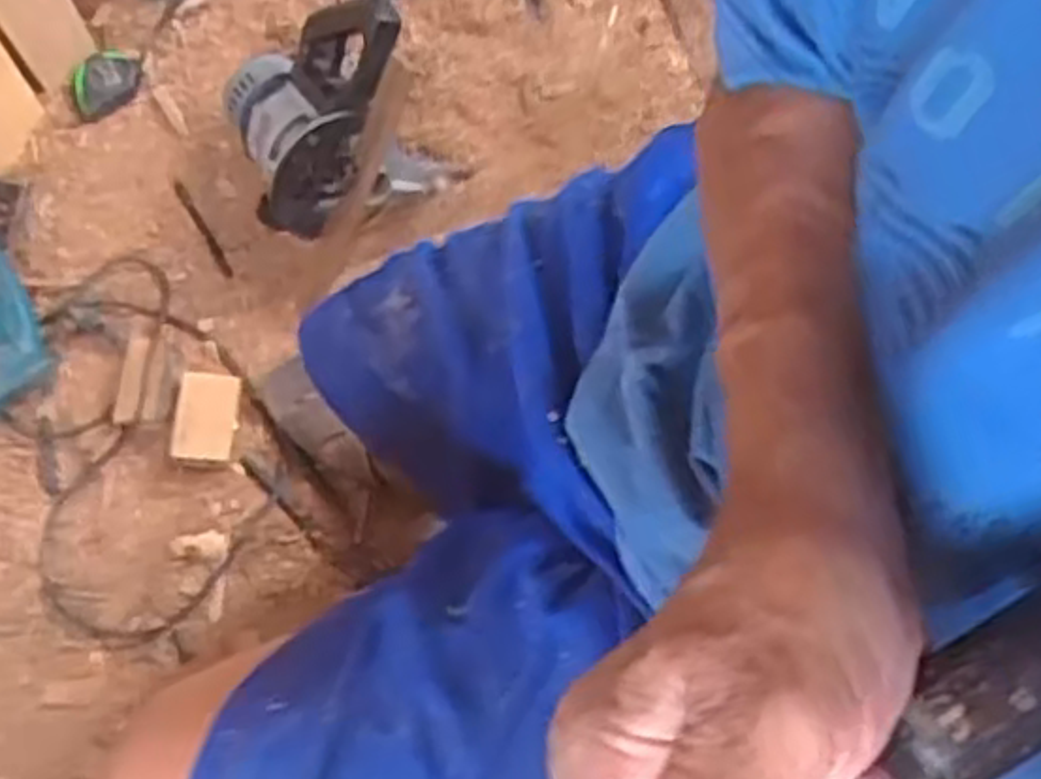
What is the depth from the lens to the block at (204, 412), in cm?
129.3
